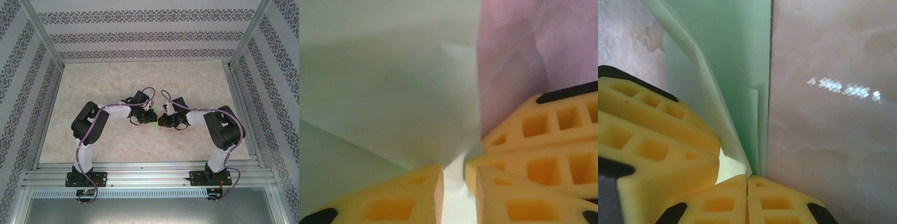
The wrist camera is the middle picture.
Prompt: Estimate the distance from the fingertips to the mint-green paper sheet at (334, 60). (Unit: cm) Format: JSON
Response: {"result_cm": 5.2}

